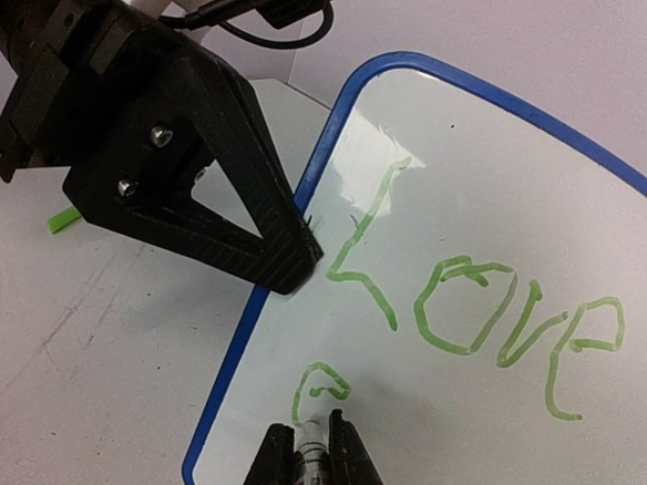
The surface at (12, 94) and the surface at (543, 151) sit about 17 centimeters from each other.
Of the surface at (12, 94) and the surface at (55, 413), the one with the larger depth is the surface at (55, 413).
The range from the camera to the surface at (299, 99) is 66 centimeters.
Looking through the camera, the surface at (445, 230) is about 12 centimeters away.
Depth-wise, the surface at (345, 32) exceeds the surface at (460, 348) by 49 centimeters.
